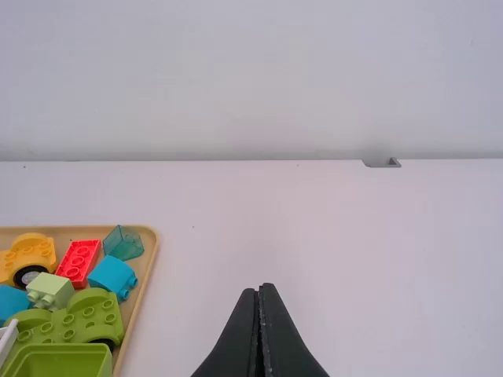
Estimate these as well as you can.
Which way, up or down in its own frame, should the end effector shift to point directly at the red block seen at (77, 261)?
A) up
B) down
B
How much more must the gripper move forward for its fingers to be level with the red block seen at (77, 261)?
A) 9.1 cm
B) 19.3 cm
B
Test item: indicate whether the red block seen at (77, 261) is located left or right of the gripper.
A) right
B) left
B
